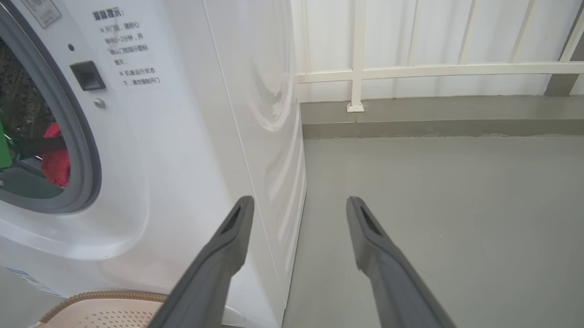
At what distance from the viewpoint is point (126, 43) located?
0.154 m

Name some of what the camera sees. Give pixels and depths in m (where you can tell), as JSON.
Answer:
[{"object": "grey rubber ring", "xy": [83, 151]}, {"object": "white railing", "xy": [416, 70], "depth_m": 1.011}]

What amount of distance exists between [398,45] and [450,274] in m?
0.929

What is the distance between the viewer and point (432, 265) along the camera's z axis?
508mm

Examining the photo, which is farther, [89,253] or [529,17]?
[529,17]

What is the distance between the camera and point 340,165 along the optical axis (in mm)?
890

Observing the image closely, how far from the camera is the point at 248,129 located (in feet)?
0.867

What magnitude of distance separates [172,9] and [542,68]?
4.464 feet

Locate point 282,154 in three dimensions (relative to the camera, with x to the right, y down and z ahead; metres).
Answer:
(-0.017, -0.016, 0.435)

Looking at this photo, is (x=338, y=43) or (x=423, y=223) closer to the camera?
(x=423, y=223)

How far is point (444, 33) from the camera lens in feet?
3.176

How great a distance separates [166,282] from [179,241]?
12.7 cm

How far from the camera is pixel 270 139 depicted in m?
0.351

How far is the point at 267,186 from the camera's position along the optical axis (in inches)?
13.05

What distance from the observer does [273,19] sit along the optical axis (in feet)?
1.245

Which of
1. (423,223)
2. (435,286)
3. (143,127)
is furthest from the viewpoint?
(423,223)

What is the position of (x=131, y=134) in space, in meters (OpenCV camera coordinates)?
(-0.147, -0.027, 0.214)

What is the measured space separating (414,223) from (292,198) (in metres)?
0.359
